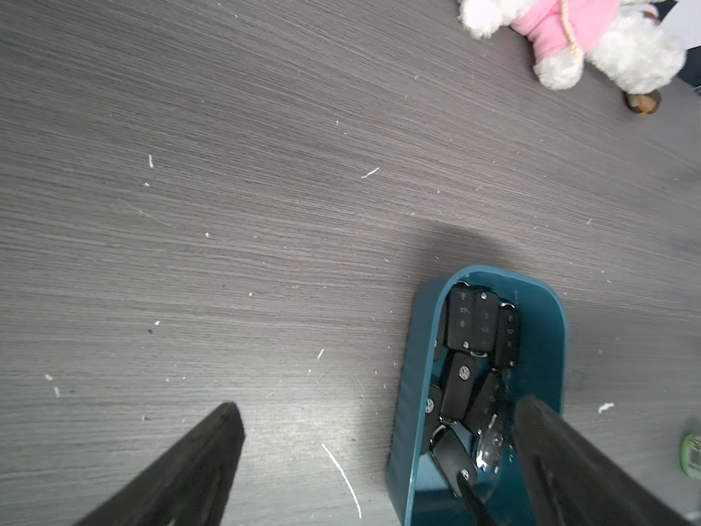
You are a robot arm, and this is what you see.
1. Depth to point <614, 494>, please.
2.2 inches
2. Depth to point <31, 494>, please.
8.6 inches
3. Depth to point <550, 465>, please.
3.1 inches
